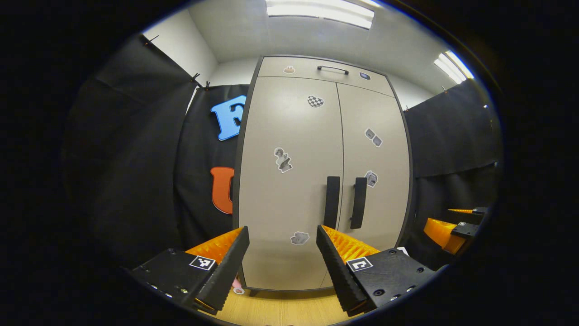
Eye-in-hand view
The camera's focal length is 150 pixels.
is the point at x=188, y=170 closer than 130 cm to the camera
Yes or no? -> yes
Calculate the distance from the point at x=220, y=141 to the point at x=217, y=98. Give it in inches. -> about 14.1 in
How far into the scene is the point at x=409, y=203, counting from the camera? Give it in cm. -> about 30.6 cm
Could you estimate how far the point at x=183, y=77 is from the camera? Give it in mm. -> about 541 mm
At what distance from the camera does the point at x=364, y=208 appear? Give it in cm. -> about 31.1 cm
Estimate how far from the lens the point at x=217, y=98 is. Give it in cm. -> about 77.7 cm
